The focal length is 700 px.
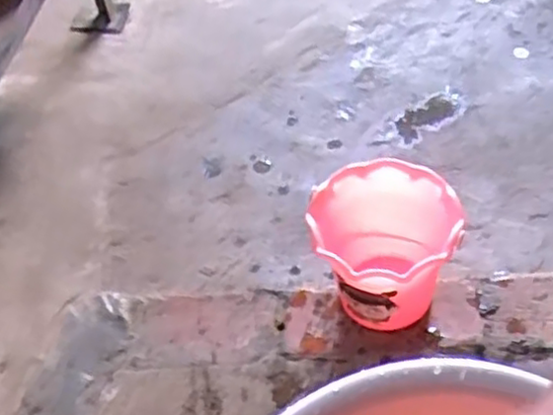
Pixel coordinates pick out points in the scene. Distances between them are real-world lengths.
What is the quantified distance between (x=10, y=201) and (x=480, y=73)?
740 millimetres

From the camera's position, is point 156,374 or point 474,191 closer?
point 156,374

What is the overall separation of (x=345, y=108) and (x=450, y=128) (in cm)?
17.0

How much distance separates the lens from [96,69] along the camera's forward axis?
127.0cm

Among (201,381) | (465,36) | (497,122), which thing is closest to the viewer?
(201,381)

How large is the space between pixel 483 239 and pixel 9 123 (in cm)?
74.5

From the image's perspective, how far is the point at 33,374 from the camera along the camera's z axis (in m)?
0.83

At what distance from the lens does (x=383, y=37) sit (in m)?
1.26

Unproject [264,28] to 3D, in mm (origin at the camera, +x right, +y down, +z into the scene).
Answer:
(-14, -311, 1317)

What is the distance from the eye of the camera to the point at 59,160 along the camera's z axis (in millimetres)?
1116

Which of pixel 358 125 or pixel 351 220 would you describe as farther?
pixel 358 125

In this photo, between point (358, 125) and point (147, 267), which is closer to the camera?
point (147, 267)

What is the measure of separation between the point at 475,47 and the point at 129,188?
613 millimetres

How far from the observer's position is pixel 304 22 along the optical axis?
132.3 cm

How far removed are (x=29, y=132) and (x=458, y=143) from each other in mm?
652

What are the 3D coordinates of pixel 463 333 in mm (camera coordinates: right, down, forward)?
(222, 148, 797)

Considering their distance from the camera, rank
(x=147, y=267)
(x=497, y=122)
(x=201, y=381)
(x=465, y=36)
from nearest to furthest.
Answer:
(x=201, y=381) < (x=147, y=267) < (x=497, y=122) < (x=465, y=36)

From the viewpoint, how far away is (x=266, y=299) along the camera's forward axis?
888 millimetres

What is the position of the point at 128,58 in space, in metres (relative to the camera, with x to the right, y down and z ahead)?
(-0.241, -0.244, 1.289)

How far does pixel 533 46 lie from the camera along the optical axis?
1192mm

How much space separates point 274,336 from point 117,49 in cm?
68.0

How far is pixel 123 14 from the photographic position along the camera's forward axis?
1366 mm

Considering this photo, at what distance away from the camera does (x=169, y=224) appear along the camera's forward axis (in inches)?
39.40
